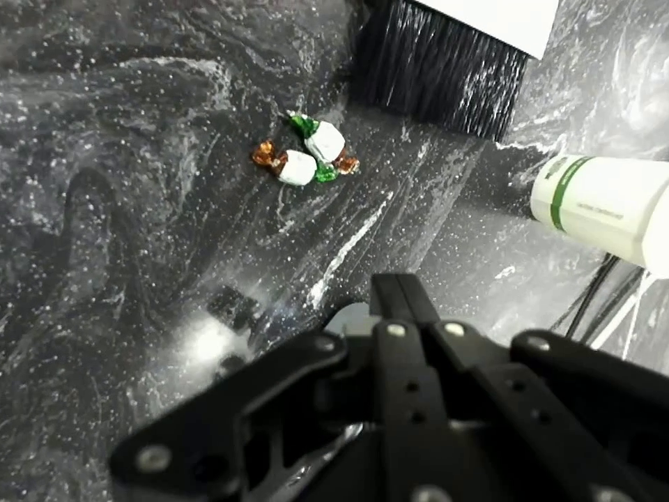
- Next, the distance between the surface at (24, 465) and the surface at (607, 31).
A) 12.2in
B) 20.9in
- B) 20.9in
- The surface at (175, 367) — depth?
A) 24.0in
B) 12.8in
- B) 12.8in
- Compared with the surface at (220, 291), is the surface at (597, 452) closer to the camera?
A) Yes
B) No
- A) Yes
- Could you figure out which of the surface at (614, 481) and the surface at (24, 465) is farther away?
A) the surface at (24, 465)
B) the surface at (614, 481)
- A) the surface at (24, 465)
- Distance from the surface at (124, 404) to the surface at (597, 452)?
A) 11.7in
B) 7.2in
- A) 11.7in
